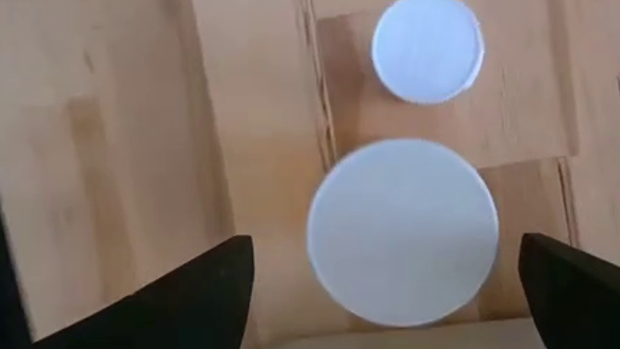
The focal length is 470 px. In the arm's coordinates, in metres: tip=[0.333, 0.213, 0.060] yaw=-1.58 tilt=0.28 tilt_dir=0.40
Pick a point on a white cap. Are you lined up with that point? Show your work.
White cap: at (427, 42)
Going straight down, the gripper lands at: (393, 251)
Gap right in the picture ≈ 0.007 m
Gap up in the picture ≈ 0.049 m
Picture right, in the arm's axes = (cos(yaw), sin(yaw)) = (cos(-1.58), sin(-1.58)) = (-0.009, -1.000)
Picture up, in the arm's axes = (-sin(yaw), cos(yaw)) = (1.000, -0.009)
Move = gap right × picture right + gap up × picture up = 0.007 × (-0.009, -1.000) + 0.049 × (1.000, -0.009) = (0.049, -0.007) m
New position = tip + move = (0.333, 0.213) + (0.049, -0.007) = (0.382, 0.206) m
Distance to move = √(0.049² + (-0.007)²) = 0.049 m
Lined up (within 0.02 m)? 0.049 ≥ 0.02, so no
